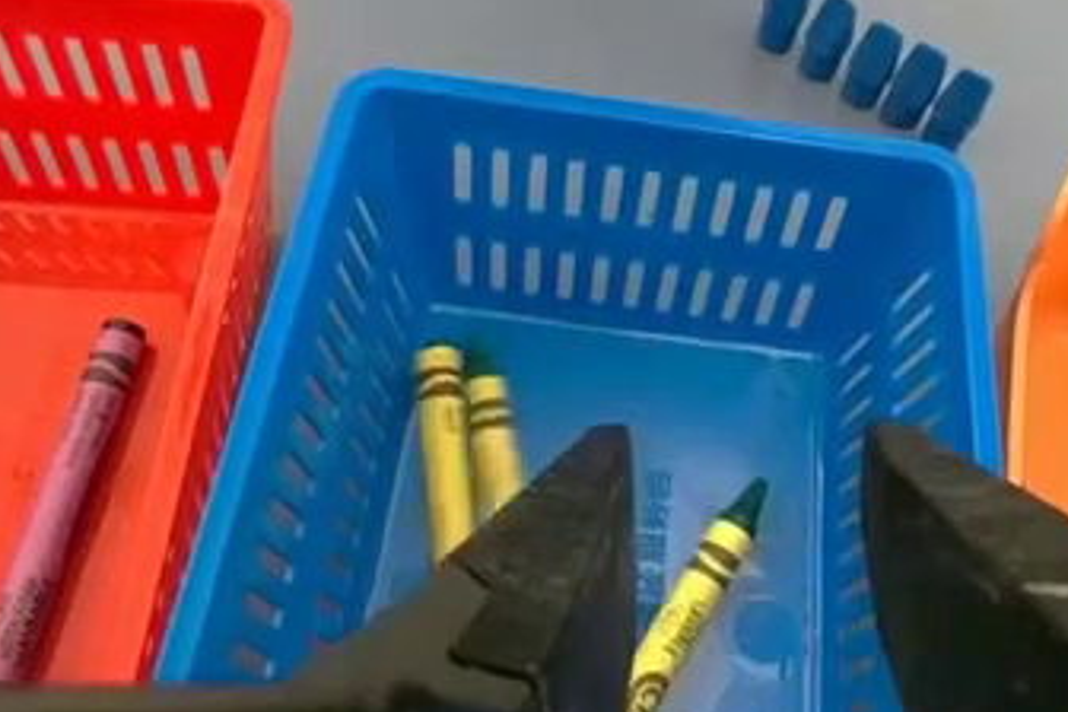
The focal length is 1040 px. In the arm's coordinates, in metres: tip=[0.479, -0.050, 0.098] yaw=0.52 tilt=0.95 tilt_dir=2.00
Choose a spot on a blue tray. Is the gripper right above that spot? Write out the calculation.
Blue tray: at (583, 246)
Going straight down, the gripper lands at: (644, 695)
Offset right in the picture ≈ -0.016 m
Offset up in the picture ≈ 0.079 m
Picture right, in the arm's axes = (cos(yaw), sin(yaw)) = (cos(0.52), sin(0.52)) = (0.868, 0.497)
Picture up, in the arm's axes = (-sin(yaw), cos(yaw)) = (-0.497, 0.868)
Move = offset right · picture right + offset up · picture up = -0.016 · (0.868, 0.497) + 0.079 · (-0.497, 0.868) = (-0.053, 0.061) m
Goal = tip + move = (0.479, -0.050) + (-0.053, 0.061) = (0.426, 0.011) m
Length of the move = √((-0.053)² + 0.061²) = 0.081 m
Lined up (within 0.02 m)? 0.081 ≥ 0.02, so no
